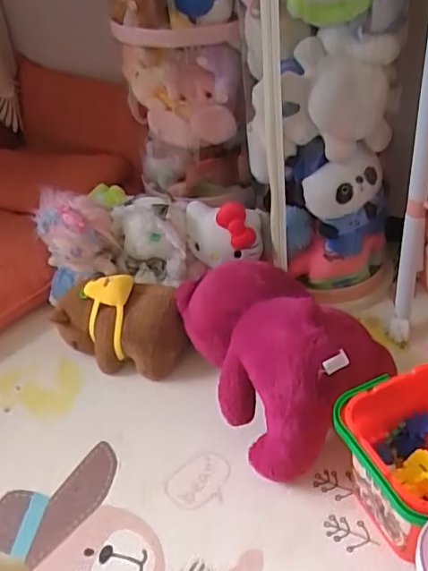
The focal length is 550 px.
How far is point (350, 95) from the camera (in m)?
0.807
